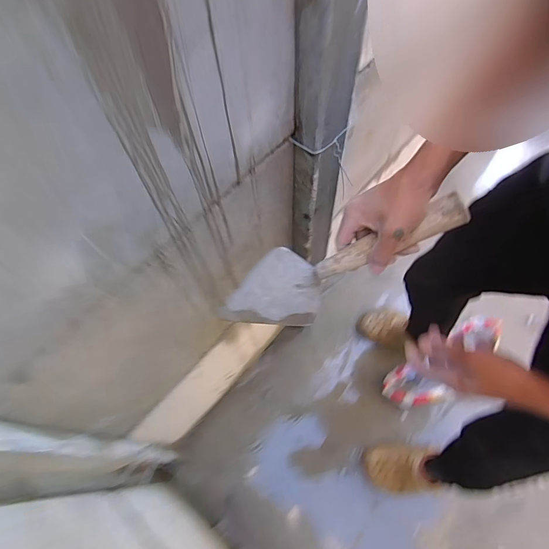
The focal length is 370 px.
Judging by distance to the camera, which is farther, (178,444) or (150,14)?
(178,444)

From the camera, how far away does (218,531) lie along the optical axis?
2.870ft

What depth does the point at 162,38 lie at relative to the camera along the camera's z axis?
30.4cm

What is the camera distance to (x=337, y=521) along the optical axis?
116.8 centimetres

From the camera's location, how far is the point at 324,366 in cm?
117.3

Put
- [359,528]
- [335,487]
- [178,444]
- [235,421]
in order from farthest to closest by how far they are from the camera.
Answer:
1. [335,487]
2. [359,528]
3. [235,421]
4. [178,444]

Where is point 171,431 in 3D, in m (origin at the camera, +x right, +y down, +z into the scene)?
(-0.257, 0.394, 0.877)

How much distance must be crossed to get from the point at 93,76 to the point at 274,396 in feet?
3.30

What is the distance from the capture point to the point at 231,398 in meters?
1.05

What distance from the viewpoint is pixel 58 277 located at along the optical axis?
34.8 centimetres

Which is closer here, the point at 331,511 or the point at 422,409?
the point at 422,409

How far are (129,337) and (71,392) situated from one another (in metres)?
0.10

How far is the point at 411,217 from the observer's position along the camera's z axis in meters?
0.38

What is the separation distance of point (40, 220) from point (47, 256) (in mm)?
38

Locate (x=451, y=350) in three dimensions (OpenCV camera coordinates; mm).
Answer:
(207, 91, 423)

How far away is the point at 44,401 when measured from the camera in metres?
0.42

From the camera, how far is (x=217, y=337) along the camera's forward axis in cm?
75.1

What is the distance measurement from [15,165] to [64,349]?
8.81 inches

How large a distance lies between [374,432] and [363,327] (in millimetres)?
305

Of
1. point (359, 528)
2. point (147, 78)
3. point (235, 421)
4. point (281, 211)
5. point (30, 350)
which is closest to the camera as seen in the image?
point (147, 78)

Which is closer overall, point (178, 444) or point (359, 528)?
point (178, 444)

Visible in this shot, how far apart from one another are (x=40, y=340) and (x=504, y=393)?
494 mm

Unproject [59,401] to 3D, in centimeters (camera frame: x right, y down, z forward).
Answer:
(-27.1, 16.2, 44.6)
